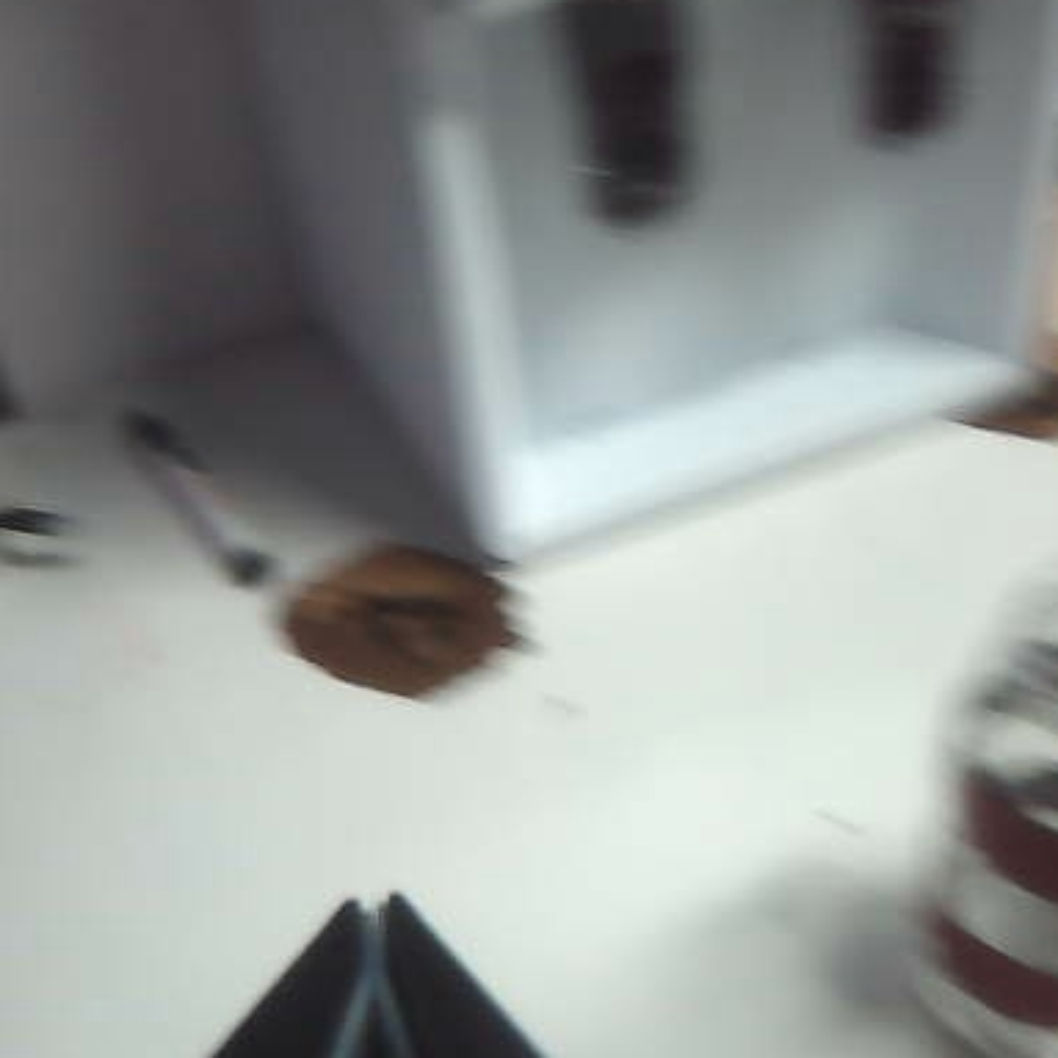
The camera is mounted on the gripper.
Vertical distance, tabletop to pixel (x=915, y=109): 14.5 cm.
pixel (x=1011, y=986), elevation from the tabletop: 4.6 cm.
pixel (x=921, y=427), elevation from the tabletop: 0.0 cm.
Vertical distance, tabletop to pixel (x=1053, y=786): 10.6 cm.
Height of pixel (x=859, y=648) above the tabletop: 0.0 cm.
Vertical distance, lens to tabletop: 33.8 cm.
